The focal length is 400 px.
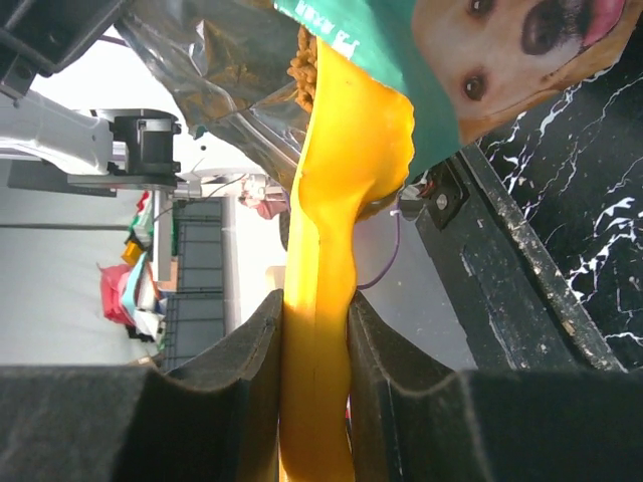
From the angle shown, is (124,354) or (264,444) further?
(124,354)

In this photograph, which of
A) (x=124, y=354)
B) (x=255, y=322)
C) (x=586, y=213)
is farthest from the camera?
(x=124, y=354)

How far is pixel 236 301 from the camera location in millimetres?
2564

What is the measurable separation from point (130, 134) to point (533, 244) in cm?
45.9

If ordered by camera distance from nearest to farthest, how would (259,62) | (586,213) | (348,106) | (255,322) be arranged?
(255,322) → (348,106) → (259,62) → (586,213)

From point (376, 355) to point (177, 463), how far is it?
0.161 ft

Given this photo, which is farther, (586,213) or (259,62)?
(586,213)

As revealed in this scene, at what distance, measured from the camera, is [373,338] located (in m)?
0.094

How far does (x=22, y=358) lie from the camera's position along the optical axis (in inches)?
96.57

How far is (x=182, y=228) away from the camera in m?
2.824

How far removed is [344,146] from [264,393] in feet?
0.269

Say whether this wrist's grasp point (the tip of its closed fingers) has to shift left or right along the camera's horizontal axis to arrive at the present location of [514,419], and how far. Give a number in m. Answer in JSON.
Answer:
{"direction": "right", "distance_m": 0.017}

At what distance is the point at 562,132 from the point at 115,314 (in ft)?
8.708

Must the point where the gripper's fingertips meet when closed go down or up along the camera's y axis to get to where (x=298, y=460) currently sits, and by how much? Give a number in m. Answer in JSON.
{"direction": "down", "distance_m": 0.040}

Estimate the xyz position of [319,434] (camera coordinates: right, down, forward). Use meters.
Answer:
(-0.001, 0.053, 0.110)

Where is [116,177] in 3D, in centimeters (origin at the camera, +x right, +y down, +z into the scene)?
(-24.1, -7.9, 45.8)

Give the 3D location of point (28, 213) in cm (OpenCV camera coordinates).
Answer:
(-229.5, -24.7, 304.6)

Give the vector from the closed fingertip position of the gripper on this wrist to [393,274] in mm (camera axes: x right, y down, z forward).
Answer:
(119, 29, 502)

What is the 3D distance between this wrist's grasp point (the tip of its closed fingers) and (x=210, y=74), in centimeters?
10.8

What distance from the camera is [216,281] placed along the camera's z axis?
2612 millimetres

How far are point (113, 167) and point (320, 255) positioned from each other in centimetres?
42.8

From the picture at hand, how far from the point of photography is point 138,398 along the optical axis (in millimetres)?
33

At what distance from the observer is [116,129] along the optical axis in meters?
0.464

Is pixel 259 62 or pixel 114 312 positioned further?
pixel 114 312

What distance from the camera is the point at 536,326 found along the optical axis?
1.224 feet

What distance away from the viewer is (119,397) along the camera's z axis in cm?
3.2

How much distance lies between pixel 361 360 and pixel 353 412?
0.087 feet
